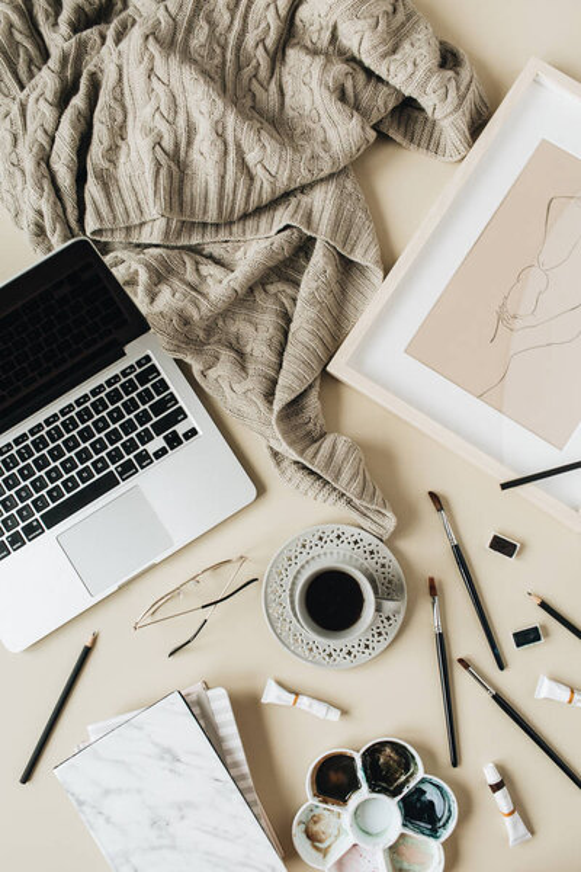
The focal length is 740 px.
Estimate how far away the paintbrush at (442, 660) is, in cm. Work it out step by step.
Edge pixels: (432, 576), (457, 768)
Actual span across the line of sight ≈ 20.6 cm
Apparent span = √((457 − 432)² + (768 − 576)²) = 194 px
Distance = focal length × actual span ÷ apparent span = 740 × 20.6 ÷ 194 = 78.6 cm
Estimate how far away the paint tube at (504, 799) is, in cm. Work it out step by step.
Edge pixels: (491, 762), (521, 843)
Actual span across the line of sight ≈ 8.9 cm
Apparent span = √((521 − 491)² + (843 − 762)²) = 86 px
Distance = focal length × actual span ÷ apparent span = 740 × 8.9 ÷ 86 = 76.6 cm
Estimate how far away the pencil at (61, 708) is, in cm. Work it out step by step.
Edge pixels: (96, 632), (22, 785)
Actual span across the line of sight ≈ 18.8 cm
Apparent span = √((96 − 22)² + (785 − 632)²) = 170 px
Distance = focal length × actual span ÷ apparent span = 740 × 18.8 ÷ 170 = 81.8 cm
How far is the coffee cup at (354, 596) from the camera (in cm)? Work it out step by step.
Edge pixels: (289, 595), (405, 595)
Actual span across the line of sight ≈ 12.3 cm
Apparent span = 405 − 289 = 116 px
Distance = focal length × actual span ÷ apparent span = 740 × 12.3 ÷ 116 = 78.5 cm
